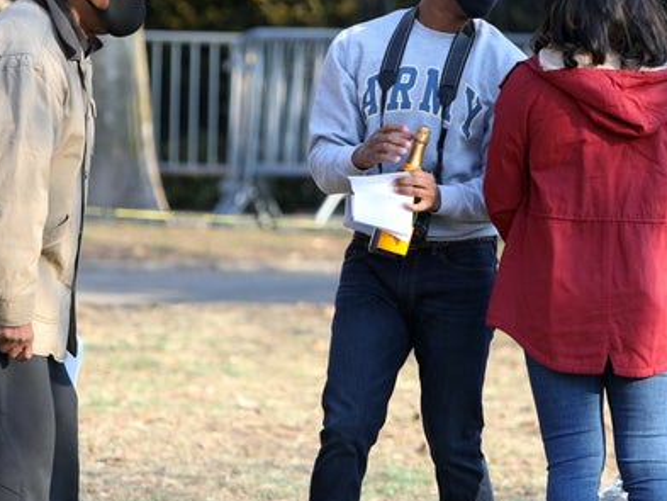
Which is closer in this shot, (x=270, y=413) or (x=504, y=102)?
(x=504, y=102)

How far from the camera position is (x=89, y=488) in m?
14.1

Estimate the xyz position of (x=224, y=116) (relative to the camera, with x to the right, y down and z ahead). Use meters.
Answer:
(-0.96, -1.19, 35.25)

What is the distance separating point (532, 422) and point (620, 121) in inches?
319

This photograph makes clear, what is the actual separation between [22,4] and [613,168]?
5.39 feet

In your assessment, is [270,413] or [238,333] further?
[238,333]

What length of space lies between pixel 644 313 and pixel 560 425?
0.40 metres

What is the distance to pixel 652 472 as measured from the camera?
9172mm

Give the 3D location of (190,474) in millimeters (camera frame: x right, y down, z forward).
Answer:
(-526, 828, 14714)

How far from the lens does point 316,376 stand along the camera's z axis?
62.1ft

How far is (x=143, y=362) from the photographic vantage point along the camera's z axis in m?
19.2

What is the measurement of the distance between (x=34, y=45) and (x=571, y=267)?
143cm

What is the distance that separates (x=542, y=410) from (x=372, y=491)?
5000 mm

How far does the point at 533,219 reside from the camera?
908 cm

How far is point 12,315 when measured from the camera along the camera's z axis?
9.33 meters

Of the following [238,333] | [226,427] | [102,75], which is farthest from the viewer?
[102,75]

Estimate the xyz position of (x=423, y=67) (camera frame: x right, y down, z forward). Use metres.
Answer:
(0.22, -0.44, 9.61)

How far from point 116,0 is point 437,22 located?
800mm

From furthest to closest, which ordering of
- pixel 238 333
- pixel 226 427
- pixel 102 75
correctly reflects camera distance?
pixel 102 75
pixel 238 333
pixel 226 427

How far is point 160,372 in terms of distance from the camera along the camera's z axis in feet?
61.6

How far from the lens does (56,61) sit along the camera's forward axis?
31.3 feet

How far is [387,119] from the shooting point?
379 inches

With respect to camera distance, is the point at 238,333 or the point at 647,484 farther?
the point at 238,333
